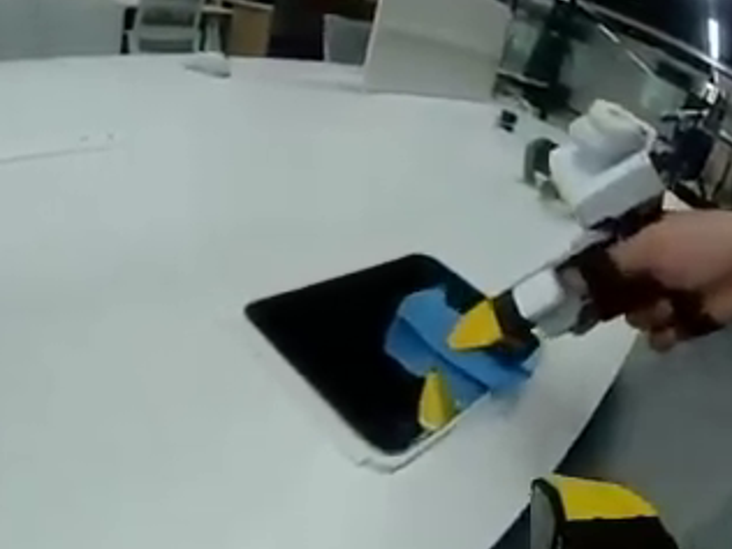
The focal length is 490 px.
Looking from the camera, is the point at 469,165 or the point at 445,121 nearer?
the point at 469,165

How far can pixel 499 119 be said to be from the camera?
138.0 cm

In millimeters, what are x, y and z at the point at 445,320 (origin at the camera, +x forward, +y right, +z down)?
(380, 63, 35)

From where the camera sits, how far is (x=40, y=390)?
0.25 meters

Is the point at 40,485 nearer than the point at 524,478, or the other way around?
the point at 40,485

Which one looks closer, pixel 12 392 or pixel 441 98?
pixel 12 392

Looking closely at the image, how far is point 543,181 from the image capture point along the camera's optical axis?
36.15 inches

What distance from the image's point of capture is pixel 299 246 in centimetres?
50.3

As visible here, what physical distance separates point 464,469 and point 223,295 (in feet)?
0.77

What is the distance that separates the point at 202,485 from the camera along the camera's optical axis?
0.781 feet

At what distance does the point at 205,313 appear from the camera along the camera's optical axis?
0.37 m

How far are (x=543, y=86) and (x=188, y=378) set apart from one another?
2245 millimetres

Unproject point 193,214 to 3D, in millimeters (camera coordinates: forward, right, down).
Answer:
(506, -185, -67)

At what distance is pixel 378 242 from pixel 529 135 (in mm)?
1065

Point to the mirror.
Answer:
[339,339]

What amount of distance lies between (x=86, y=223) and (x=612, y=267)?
1.509 feet

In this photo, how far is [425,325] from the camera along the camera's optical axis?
1.235 feet

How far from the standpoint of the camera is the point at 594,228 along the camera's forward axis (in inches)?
11.49
